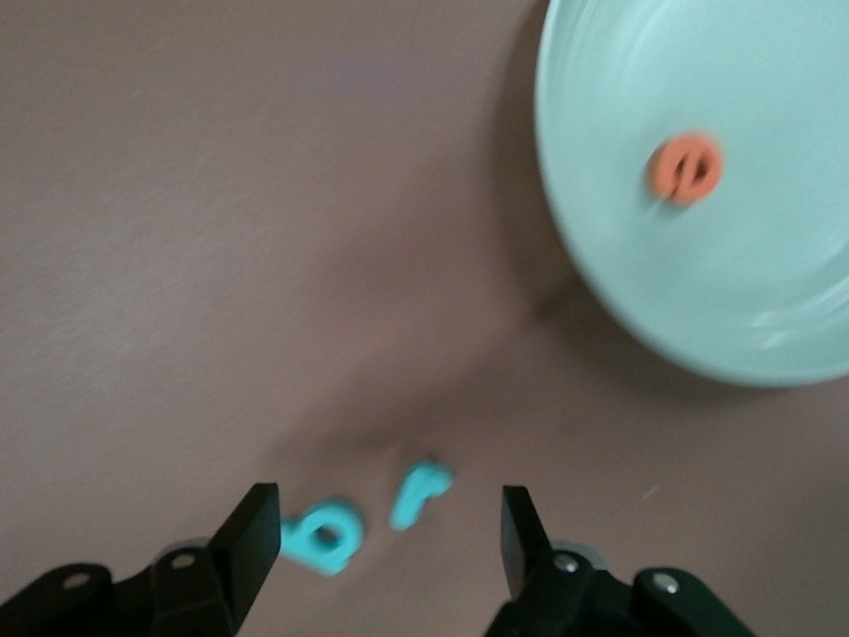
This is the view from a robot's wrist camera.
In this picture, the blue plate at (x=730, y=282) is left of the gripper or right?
right
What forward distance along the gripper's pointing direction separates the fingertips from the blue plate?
1.8 in
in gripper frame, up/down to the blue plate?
up 2.8 in
